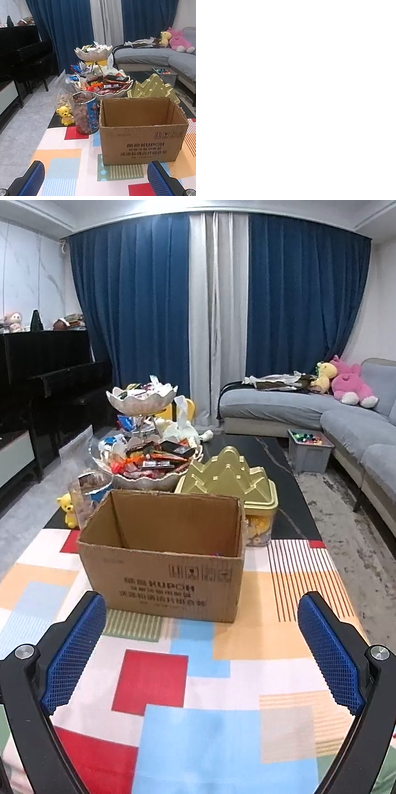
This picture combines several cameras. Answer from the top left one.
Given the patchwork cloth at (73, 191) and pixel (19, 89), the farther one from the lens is pixel (19, 89).
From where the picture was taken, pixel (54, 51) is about 2.68 m away.
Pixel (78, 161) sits 0.45 m from the camera.
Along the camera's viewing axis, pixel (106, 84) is 0.68 m out.
